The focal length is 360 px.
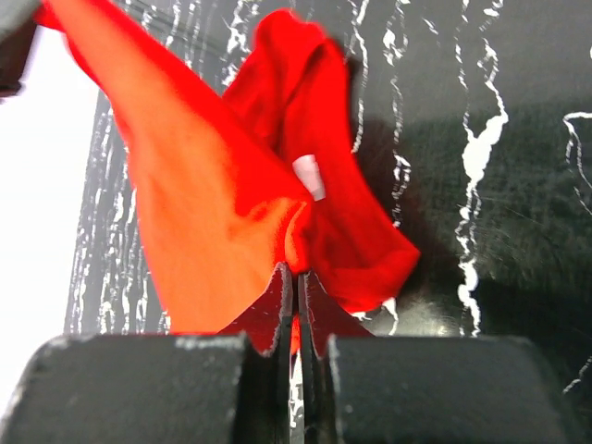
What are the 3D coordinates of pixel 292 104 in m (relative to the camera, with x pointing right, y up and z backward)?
(-0.004, 0.076, -0.227)

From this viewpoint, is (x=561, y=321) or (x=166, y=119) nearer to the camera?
(x=561, y=321)

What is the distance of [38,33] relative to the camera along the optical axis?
199mm

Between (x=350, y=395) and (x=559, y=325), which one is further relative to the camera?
(x=559, y=325)

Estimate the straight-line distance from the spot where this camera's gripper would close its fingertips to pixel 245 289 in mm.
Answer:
42

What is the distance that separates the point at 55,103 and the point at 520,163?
2.546 feet

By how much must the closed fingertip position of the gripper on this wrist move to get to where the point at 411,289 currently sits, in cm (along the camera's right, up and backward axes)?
(5.4, -1.1, -2.0)

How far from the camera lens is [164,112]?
0.199 meters

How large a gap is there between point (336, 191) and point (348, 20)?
10.8 centimetres

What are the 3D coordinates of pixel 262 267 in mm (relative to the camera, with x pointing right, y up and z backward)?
(-17, -19, -165)

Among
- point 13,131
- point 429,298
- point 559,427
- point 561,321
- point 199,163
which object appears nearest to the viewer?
point 559,427

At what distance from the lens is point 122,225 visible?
19.20 inches

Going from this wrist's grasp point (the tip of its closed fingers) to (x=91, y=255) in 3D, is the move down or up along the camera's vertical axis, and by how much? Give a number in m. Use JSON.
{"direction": "down", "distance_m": 0.030}

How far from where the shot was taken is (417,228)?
0.170 meters

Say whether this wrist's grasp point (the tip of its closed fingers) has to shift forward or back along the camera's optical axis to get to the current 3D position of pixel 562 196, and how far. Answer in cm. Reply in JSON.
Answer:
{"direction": "back", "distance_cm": 2.0}

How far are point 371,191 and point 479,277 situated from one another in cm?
6.9

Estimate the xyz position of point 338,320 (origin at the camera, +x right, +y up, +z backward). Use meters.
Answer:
(0.009, -0.023, -0.089)

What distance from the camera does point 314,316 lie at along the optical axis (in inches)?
3.64

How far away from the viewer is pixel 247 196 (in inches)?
6.96

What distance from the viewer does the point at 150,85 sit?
0.649ft

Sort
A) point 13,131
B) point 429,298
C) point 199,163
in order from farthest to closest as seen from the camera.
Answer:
point 13,131
point 199,163
point 429,298

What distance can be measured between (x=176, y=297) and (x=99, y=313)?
37.9 cm

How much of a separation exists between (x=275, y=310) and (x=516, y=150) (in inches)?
4.54

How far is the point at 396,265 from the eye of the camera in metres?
0.166

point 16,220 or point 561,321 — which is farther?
point 16,220

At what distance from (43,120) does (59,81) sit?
0.079 metres

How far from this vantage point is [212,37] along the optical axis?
34.9cm
